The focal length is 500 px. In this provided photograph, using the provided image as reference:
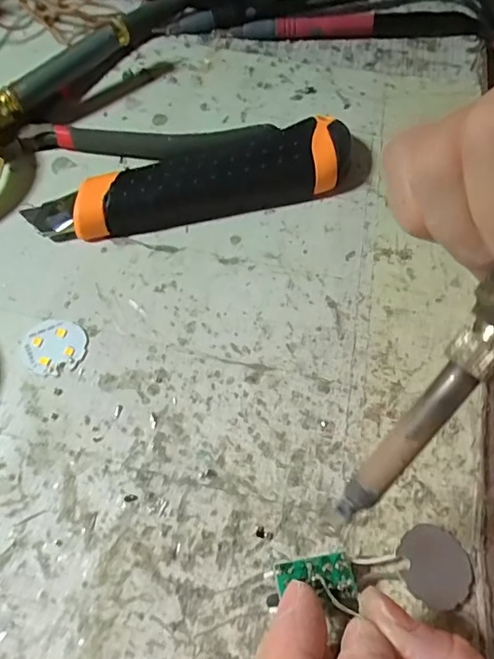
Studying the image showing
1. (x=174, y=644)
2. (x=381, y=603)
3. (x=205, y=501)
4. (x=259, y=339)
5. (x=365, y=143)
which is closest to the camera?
(x=381, y=603)

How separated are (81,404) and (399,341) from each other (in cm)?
12.7

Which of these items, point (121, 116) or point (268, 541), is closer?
point (268, 541)

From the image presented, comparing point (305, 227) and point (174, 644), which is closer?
point (174, 644)

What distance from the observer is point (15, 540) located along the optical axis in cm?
16.3

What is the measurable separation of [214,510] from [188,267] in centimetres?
10.2

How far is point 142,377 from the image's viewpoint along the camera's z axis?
0.193 m

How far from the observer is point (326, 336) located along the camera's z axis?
7.98 inches

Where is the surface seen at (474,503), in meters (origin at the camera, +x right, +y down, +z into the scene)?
(0.079, 0.061, 0.174)

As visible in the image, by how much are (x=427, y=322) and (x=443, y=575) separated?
94mm

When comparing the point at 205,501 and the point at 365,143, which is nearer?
the point at 205,501

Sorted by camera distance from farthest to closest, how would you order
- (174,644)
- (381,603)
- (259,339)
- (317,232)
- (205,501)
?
(317,232)
(259,339)
(205,501)
(174,644)
(381,603)

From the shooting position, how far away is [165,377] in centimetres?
19.3

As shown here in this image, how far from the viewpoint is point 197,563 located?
16.3 cm

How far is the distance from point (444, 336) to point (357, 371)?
4.0 cm

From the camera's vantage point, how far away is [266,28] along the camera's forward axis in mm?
290

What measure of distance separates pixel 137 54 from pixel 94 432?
0.720 ft

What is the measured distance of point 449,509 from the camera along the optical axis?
17.3cm

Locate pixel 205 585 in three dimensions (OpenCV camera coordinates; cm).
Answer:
(-1.3, 8.2, 16.0)

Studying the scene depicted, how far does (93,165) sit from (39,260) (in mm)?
59

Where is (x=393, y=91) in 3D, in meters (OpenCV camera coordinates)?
(0.081, -0.132, 0.277)

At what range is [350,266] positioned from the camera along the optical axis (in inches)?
8.64

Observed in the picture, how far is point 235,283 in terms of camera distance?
0.215 metres
